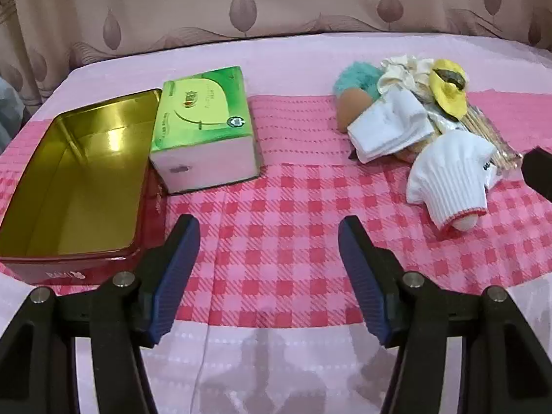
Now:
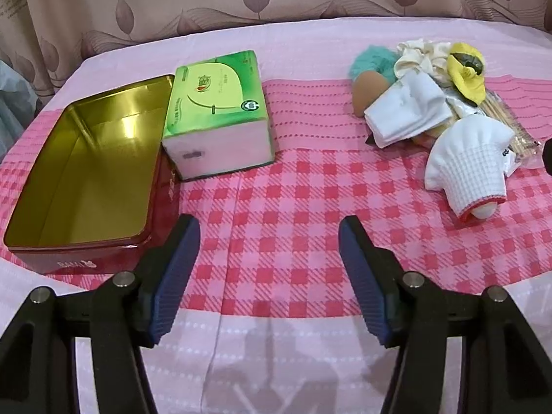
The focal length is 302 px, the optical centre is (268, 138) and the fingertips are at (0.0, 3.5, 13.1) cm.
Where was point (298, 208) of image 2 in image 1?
[283, 222]
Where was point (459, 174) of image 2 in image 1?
[440, 188]
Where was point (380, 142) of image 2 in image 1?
[362, 157]
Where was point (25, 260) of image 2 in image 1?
[14, 270]
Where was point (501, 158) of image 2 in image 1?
[482, 171]
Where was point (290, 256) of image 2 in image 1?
[275, 268]
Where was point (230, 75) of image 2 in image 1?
[216, 91]
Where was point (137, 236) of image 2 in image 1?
[125, 248]
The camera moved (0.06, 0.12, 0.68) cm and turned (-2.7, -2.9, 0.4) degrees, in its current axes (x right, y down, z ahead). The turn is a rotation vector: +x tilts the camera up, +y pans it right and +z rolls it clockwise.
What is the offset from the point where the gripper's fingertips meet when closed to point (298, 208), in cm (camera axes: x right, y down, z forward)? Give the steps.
Match in image 1: (283, 222)
Lens distortion: small
Without the rotation = (283, 222) rotated by (2.7, 2.9, -0.4) degrees = (299, 207)
Shift in x = 299 − 298 = 1 px, too small to triangulate
Depth by eye ≈ 24.7 cm
Right of the camera = (x − centre x) × depth ÷ focal length = (298 − 268) × 24.7 ÷ 302 = 2.5 cm
Down from the camera = (y − centre y) × depth ÷ focal length = (208 − 138) × 24.7 ÷ 302 = 5.7 cm
Offset = (right, down, depth) − fingertips = (2.5, 5.7, 24.7) − (0.0, 3.5, 13.1) = (2.5, 2.2, 11.6) cm
Between the fingers? no
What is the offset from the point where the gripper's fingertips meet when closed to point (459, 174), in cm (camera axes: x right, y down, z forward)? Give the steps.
Match in image 1: (440, 188)
Lens distortion: too large to triangulate
Depth by eye ≈ 20.4 cm
Right of the camera ≈ 15.2 cm
Down from the camera ≈ 2.9 cm
Offset = (right, down, depth) − fingertips = (15.2, 2.9, 20.4) − (0.0, 3.5, 13.1) = (15.2, -0.6, 7.3) cm
Between the fingers? no
